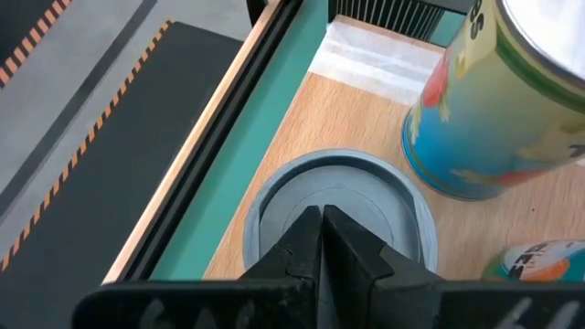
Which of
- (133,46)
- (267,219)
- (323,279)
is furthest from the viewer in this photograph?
(133,46)

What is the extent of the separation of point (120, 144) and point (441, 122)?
1357mm

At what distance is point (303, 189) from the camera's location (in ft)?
0.398

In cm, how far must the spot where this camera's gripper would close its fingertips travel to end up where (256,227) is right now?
2.5

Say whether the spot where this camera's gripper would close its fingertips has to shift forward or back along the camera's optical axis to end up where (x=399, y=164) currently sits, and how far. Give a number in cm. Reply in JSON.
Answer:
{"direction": "forward", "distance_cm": 5.2}

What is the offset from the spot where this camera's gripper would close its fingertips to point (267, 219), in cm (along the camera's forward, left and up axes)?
(0.8, 2.1, -0.2)

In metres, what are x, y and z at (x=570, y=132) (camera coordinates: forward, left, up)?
(0.081, -0.076, 0.010)

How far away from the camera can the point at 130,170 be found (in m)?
1.188

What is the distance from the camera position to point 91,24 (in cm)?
143.2

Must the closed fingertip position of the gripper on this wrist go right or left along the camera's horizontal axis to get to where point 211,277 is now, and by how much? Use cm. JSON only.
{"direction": "left", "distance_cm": 5.3}

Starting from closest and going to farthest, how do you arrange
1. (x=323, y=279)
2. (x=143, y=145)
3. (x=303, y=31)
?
1. (x=323, y=279)
2. (x=303, y=31)
3. (x=143, y=145)

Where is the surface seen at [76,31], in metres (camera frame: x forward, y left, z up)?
(1.424, 1.064, 0.661)

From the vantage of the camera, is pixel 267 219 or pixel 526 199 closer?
pixel 267 219

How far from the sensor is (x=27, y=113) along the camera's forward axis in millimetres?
1303

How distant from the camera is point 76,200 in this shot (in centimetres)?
116.8

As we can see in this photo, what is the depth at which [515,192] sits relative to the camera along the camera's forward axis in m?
0.153

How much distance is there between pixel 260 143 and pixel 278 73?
90 mm

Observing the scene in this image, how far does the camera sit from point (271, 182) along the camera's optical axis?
120 mm

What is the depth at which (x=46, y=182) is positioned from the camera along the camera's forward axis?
1203 millimetres

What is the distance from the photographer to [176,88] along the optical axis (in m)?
1.280

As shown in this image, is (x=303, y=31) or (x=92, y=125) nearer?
(x=303, y=31)

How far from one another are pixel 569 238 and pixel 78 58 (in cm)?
177.6

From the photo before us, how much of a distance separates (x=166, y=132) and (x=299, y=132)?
3.889ft

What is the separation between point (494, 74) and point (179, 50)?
147.2 centimetres

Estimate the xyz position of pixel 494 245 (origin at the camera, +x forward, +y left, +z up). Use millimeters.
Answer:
(146, -99, -39)

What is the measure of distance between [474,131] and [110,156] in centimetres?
138.2
